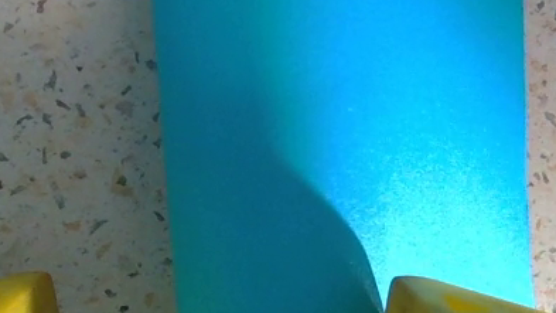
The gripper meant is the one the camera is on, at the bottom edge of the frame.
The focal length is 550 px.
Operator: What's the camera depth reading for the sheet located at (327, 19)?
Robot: 3.5 inches
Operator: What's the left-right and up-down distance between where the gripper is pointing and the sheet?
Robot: right 0.7 inches, up 1.7 inches
